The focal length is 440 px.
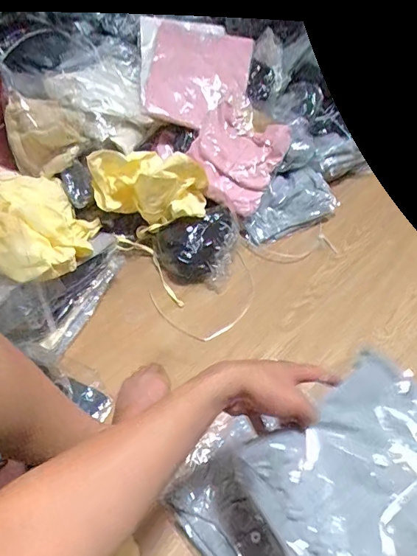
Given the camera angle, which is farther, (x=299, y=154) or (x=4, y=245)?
(x=299, y=154)

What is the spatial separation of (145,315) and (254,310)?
0.653 ft

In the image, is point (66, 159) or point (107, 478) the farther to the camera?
point (66, 159)

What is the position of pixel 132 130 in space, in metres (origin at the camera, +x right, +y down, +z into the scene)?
(-0.160, -0.309, 0.919)

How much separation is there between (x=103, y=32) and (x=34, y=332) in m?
0.67

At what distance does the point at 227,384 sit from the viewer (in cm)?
41.6

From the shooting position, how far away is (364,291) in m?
0.80

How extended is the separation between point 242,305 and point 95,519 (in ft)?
1.72

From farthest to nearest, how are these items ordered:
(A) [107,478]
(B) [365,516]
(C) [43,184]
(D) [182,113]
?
(D) [182,113]
(C) [43,184]
(B) [365,516]
(A) [107,478]

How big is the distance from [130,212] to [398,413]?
0.58 meters

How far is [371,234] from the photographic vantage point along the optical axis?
87.9cm

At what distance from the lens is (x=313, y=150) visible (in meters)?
0.92

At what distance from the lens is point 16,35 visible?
2.954 ft

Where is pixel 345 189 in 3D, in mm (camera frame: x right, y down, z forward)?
(296, -191, 952)

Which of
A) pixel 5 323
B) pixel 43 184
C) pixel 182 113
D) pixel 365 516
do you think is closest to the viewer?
pixel 365 516

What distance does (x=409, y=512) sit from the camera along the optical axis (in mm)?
451

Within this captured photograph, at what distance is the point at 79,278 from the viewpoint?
78.9cm

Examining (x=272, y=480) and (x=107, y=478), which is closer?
(x=107, y=478)

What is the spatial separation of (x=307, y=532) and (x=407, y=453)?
155mm

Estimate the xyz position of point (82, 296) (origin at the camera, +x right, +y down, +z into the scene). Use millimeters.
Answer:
(-231, 33, 801)

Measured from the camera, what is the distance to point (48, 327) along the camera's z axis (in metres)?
0.74

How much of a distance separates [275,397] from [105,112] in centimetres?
68.8

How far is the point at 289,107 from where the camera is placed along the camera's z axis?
104.6 cm
